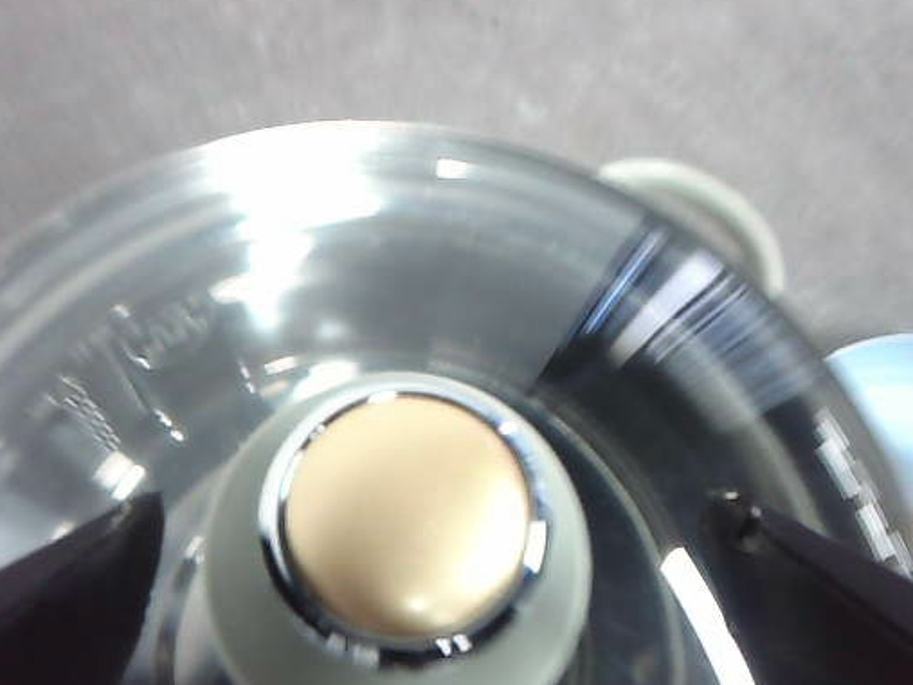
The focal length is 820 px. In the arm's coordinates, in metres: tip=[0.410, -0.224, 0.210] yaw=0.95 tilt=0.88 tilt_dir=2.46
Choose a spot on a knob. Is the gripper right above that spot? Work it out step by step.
Knob: pixel (406, 547)
Spot straight below the gripper: (436, 514)
Offset right in the image ~ -0.005 m
Offset up in the image ~ -0.006 m
Image right, in the arm's axes = (cos(yaw), sin(yaw)) = (cos(0.95), sin(0.95)) = (0.582, 0.813)
Image up, in the arm's axes = (-sin(yaw), cos(yaw)) = (-0.813, 0.582)
Move = offset right * image right + offset up * image up = -0.005 * (0.582, 0.813) + (-0.006) * (-0.813, 0.582) = (0.002, -0.008) m
Goal = tip + move = (0.410, -0.224) + (0.002, -0.008) = (0.412, -0.232) m
Length of the move = sqrt(0.002**2 + (-0.008)**2) = 0.008 m
Lined up (within 0.02 m)? 0.008 < 0.02, so yes
